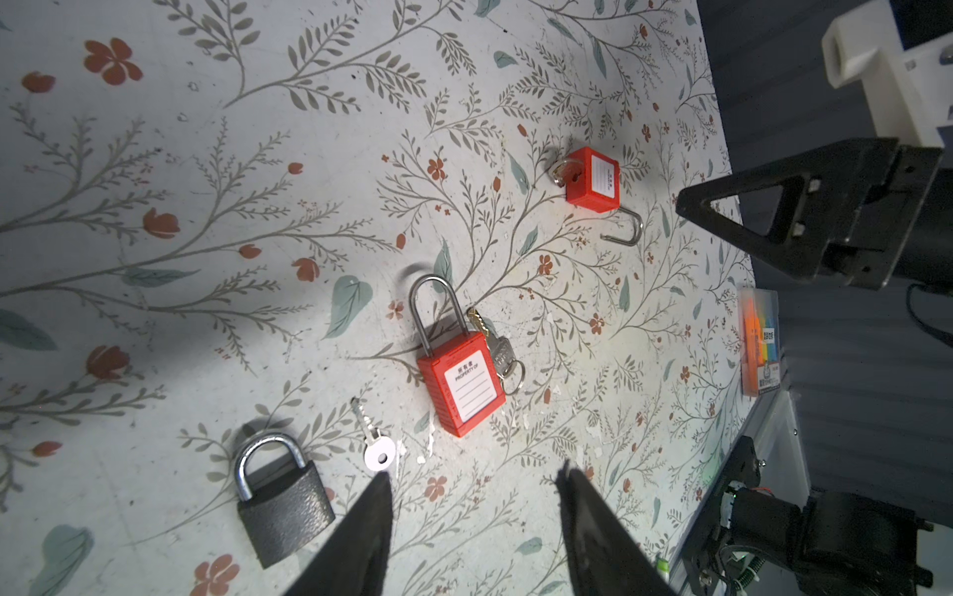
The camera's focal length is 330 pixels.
Query: Would pushing the red padlock seen at (458, 371) to the right, as seen from the camera, move it toward the dark grey padlock seen at (286, 512)?
(a) yes (b) no
Result: (b)
Query: From the camera's view, is the claim 'the small silver key seen at (501, 348) is not right of the dark grey padlock seen at (286, 512)' mistaken?
(a) yes (b) no
Result: (a)
Query: Ranked by vertical place in the image, with rank 1 nearest the top edge, which of the red padlock seen at (458, 371) or the dark grey padlock seen at (286, 512) has the higher-numbered rank?
(a) the dark grey padlock (b) the red padlock
Result: (a)
Query: Towing the small silver key seen at (501, 348) and the dark grey padlock seen at (286, 512) away from the lens together, is the small silver key seen at (501, 348) the trailing one?
(a) yes (b) no
Result: (b)
Query: Reading the picture downward from its upper edge, which comes last, the small silver key seen at (501, 348) or the dark grey padlock seen at (286, 512)?
(a) the dark grey padlock (b) the small silver key
Result: (a)
Query: If the camera faces along -z, as in OpenGL, which would have the larger z coordinate, the dark grey padlock seen at (286, 512) or the small silver key seen at (501, 348)?
(a) the dark grey padlock (b) the small silver key
Result: (a)
